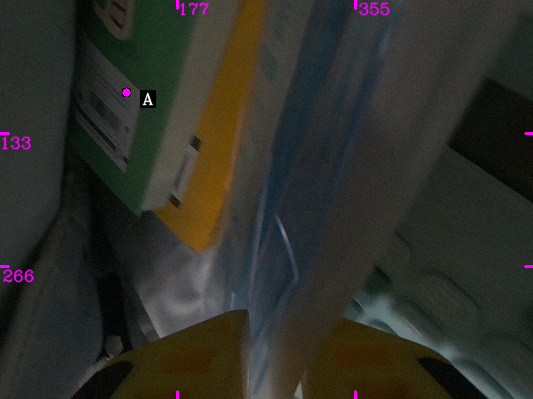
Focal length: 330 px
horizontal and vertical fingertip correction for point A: left 5.8 centimetres and up 5.6 centimetres
